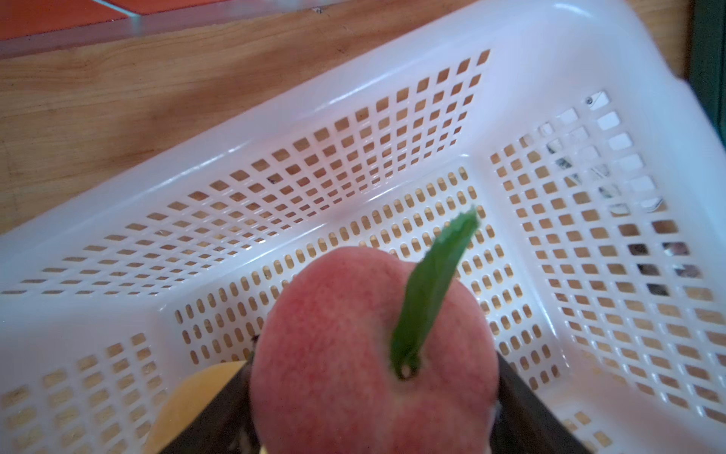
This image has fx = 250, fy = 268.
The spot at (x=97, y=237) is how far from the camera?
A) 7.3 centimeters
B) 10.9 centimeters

B)

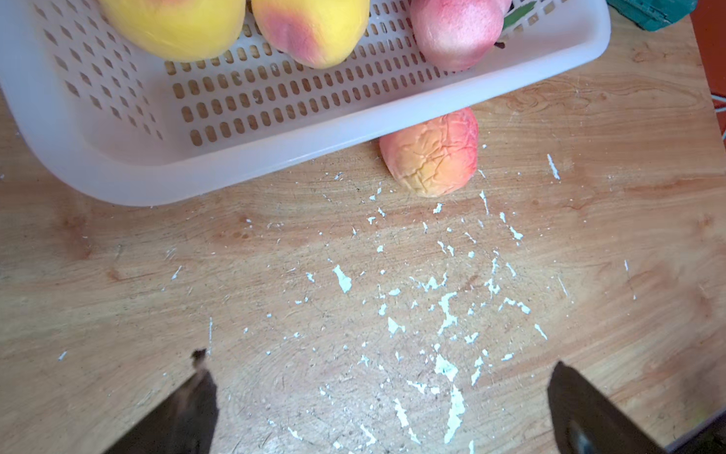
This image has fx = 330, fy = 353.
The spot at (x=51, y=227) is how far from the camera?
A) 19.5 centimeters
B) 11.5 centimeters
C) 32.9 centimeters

A)

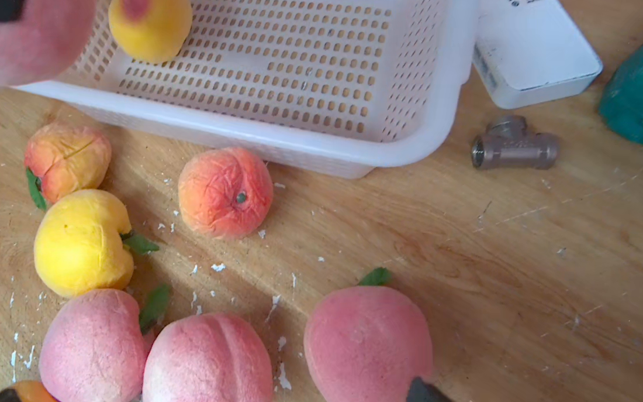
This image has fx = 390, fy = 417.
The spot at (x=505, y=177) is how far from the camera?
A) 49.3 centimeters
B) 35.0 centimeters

B)

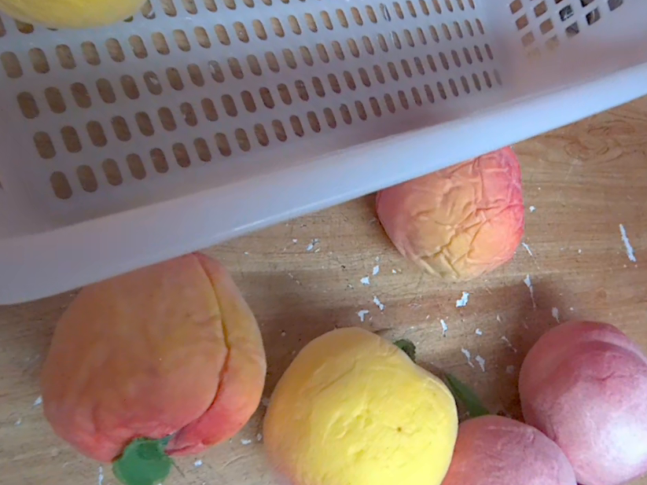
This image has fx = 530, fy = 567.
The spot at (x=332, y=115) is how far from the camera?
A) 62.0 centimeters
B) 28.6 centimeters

B)

